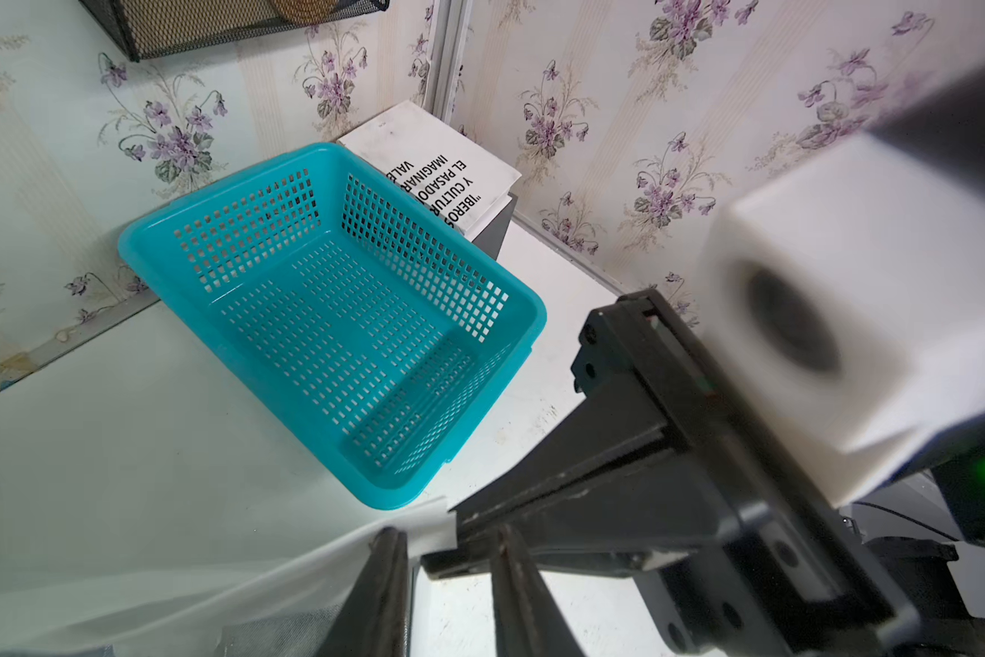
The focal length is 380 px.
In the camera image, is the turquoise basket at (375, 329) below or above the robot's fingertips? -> above
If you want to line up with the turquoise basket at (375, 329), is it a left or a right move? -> left
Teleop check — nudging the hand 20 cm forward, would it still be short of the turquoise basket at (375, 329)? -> yes
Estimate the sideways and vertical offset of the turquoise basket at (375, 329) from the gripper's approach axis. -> left by 9.4 cm, then down by 11.9 cm
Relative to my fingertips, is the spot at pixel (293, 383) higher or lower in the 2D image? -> higher
